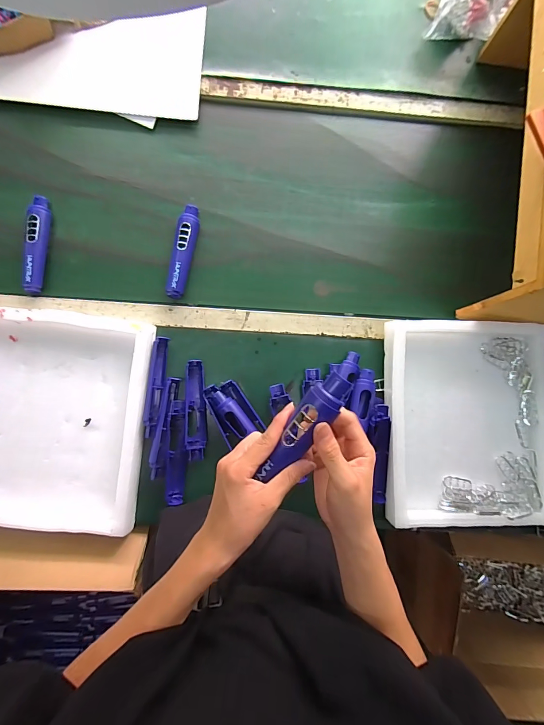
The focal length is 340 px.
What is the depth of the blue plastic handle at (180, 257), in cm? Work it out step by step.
Endpoints: (191, 205), (174, 299)
Physical span ~ 17.5 cm
Apparent span = sqrt((191 - 174)**2 + (299 - 205)**2) = 96 px
Depth = focal length * physical span / apparent span = 340 * 17.5 / 96 = 62.0 cm
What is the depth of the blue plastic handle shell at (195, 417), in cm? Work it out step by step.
Endpoints: (196, 359), (195, 460)
Physical span ~ 17.8 cm
Apparent span = sqrt((196 - 195)**2 + (460 - 359)**2) = 101 px
Depth = focal length * physical span / apparent span = 340 * 17.8 / 101 = 59.9 cm
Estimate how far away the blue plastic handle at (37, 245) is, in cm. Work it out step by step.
Endpoints: (41, 195), (30, 295)
Physical span ~ 17.6 cm
Apparent span = sqrt((41 - 30)**2 + (295 - 195)**2) = 101 px
Depth = focal length * physical span / apparent span = 340 * 17.6 / 101 = 59.2 cm
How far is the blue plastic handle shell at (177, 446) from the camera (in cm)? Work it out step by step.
Endpoints: (183, 400), (172, 506)
Physical span ~ 18.3 cm
Apparent span = sqrt((183 - 172)**2 + (506 - 400)**2) = 107 px
Depth = focal length * physical span / apparent span = 340 * 18.3 / 107 = 58.1 cm
